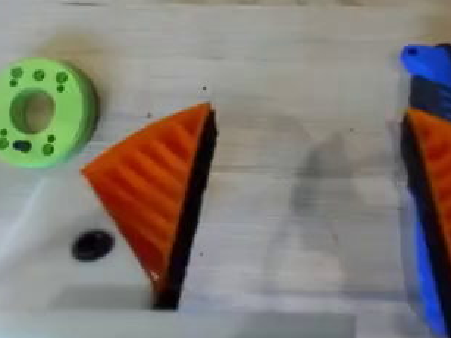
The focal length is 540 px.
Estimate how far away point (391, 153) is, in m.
0.41
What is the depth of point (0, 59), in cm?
45.7
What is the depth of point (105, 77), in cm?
44.4
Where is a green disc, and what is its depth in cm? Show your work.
Position in the image: (31, 146)
Edges: (38, 59), (38, 166)
Size in pixels = 166 − 59 = 107 px
Real size ≈ 8.6 cm
Distance = focal length × real size / size in pixels = 540 × 8.6 / 107 = 43.4 cm
